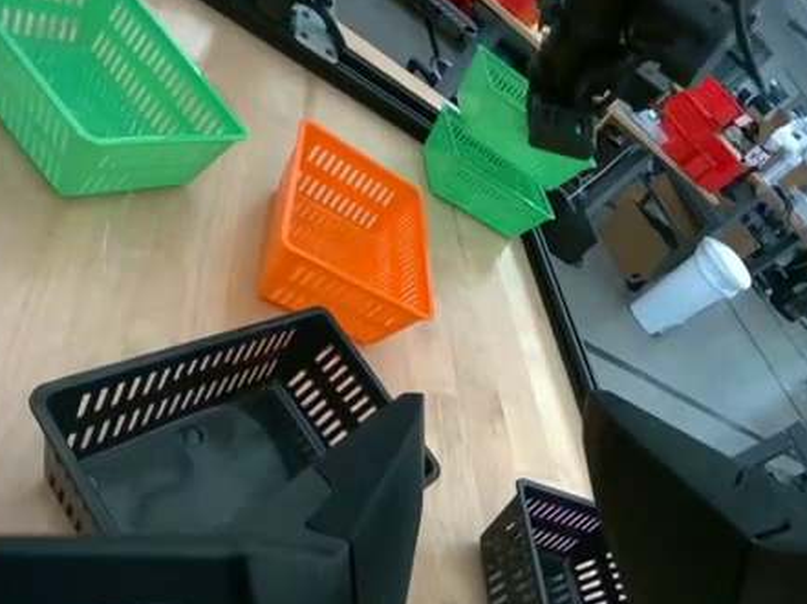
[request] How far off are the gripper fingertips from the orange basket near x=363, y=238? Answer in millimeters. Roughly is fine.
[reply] 393 millimetres
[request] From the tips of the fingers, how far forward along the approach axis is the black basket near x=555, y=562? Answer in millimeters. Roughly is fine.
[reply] 223 millimetres
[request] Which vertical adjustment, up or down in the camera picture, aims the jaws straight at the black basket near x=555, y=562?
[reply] down
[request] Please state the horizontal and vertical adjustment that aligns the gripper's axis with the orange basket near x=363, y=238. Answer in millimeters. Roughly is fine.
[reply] left by 78 millimetres, down by 58 millimetres
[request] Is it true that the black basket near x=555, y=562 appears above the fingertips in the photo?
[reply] no
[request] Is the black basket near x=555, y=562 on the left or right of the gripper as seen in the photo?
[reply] right
